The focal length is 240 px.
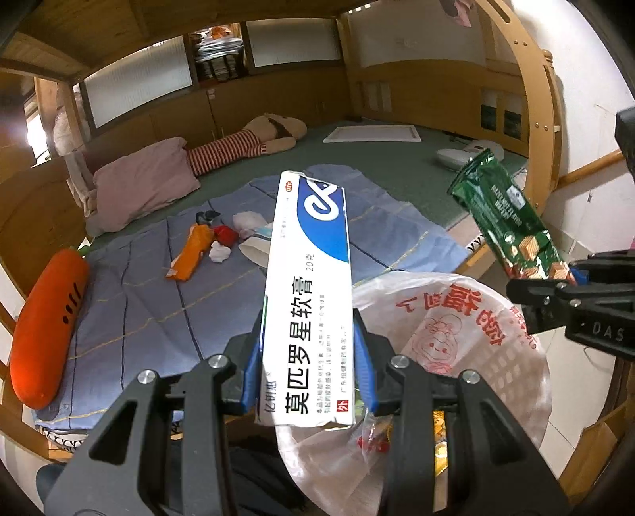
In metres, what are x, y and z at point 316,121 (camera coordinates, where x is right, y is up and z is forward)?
(0.059, 0.974, 1.591)

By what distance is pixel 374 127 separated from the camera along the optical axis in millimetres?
1307

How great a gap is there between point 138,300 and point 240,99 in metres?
1.390

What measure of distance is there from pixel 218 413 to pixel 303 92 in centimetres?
182.2

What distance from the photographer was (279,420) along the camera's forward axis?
74 millimetres

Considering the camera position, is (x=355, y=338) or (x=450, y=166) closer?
(x=355, y=338)

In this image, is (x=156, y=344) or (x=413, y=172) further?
(x=413, y=172)

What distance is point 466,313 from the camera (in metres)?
0.249

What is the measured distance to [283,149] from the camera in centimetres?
113.0

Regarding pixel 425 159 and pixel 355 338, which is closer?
pixel 355 338

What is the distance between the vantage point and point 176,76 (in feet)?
3.485

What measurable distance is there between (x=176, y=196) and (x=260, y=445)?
90.5 centimetres

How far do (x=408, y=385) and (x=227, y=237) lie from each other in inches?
19.46

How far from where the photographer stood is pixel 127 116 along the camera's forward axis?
3.315 feet

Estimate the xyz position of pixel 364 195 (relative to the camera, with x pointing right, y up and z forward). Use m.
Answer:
(0.144, 0.150, 0.593)

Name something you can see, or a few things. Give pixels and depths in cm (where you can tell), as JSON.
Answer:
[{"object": "printed plastic bag", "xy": [449, 318], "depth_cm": 26.8}, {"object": "orange wrapper", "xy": [191, 252], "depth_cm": 48.2}, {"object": "orange carrot plush", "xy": [48, 334]}, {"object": "pink pillow", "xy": [143, 187], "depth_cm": 83.0}, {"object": "green mattress", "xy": [377, 159], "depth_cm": 83.4}, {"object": "striped plush", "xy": [246, 143], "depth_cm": 113.0}]

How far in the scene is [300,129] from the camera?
122.6cm

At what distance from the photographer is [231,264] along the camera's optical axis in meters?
0.472
